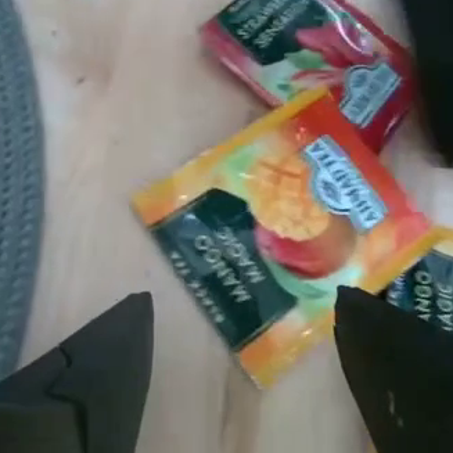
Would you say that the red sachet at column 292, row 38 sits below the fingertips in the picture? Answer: No
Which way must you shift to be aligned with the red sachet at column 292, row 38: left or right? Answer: Right
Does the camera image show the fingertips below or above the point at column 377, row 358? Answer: Above
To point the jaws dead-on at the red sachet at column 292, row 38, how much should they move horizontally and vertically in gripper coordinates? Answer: Right 0.023m / up 0.063m
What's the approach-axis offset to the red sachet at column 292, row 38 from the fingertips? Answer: ~0.078m
